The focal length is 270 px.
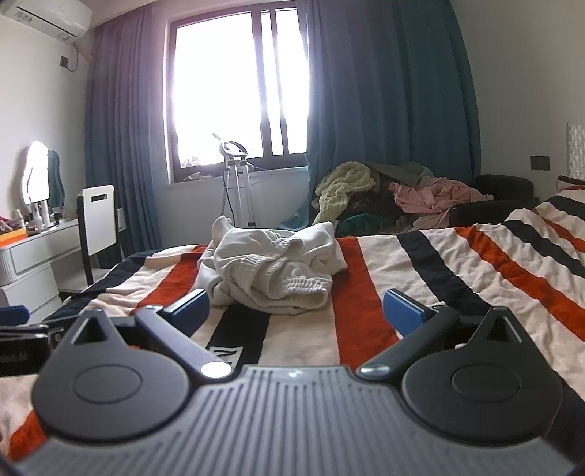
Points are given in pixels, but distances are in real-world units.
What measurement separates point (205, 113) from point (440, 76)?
1830mm

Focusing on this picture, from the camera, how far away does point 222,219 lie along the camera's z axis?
27.51 inches

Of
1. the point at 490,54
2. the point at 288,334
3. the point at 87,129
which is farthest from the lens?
the point at 87,129

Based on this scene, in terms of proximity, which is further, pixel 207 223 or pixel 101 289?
pixel 207 223

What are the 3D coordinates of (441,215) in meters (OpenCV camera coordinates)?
(0.729, -0.067, 1.261)

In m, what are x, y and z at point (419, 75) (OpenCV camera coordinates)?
(0.897, -1.132, 1.641)

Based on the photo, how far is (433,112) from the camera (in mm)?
1703

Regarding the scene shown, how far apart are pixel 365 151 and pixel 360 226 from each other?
24.91 inches

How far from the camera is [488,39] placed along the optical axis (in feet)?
4.10

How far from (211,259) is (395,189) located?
46.02 inches

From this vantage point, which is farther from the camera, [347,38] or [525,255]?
[347,38]

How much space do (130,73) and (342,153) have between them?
68.41 inches

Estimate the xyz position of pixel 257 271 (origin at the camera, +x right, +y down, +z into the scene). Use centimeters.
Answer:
(-7.2, 7.6, 48.2)

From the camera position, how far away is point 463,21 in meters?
1.42

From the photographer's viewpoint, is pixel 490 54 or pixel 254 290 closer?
pixel 254 290

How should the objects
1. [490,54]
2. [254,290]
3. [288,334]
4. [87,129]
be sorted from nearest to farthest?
[288,334], [254,290], [490,54], [87,129]

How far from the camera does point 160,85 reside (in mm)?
1679

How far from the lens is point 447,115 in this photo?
5.588 ft

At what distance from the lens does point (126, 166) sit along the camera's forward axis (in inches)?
66.60

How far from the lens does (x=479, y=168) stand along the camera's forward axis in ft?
5.83

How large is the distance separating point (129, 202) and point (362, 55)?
197.8cm

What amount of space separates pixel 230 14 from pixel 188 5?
1.269 ft

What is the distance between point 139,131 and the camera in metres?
1.67
